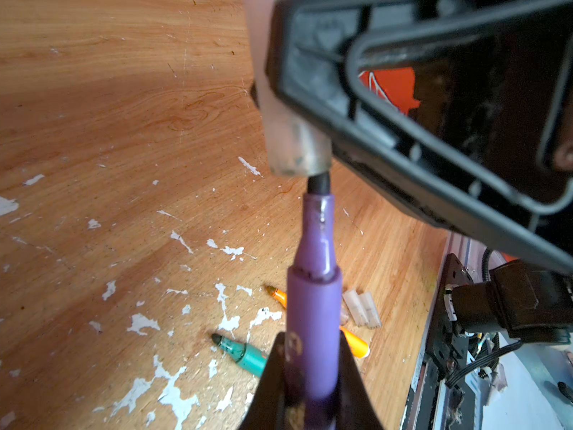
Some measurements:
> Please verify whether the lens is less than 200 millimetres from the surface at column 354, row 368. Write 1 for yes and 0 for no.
1
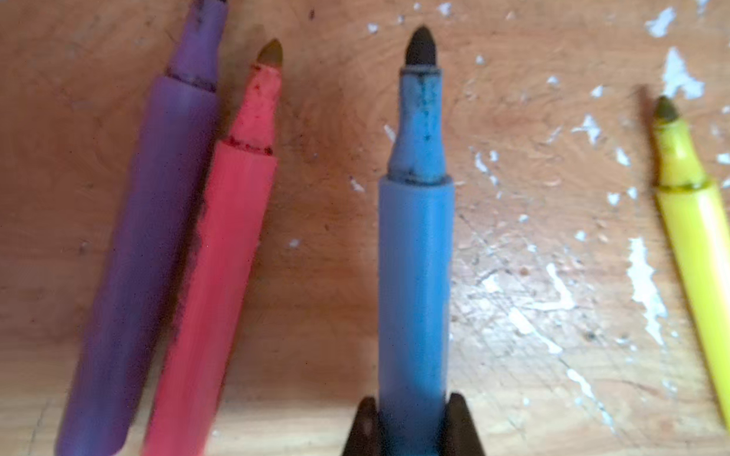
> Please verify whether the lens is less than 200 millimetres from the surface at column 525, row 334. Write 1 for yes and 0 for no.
1
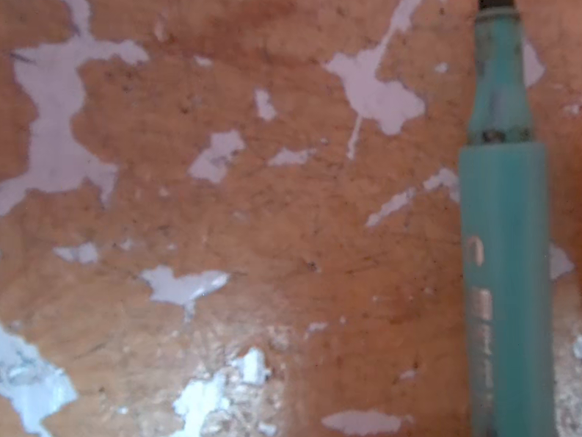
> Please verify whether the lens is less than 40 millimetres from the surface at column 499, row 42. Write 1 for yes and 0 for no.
0
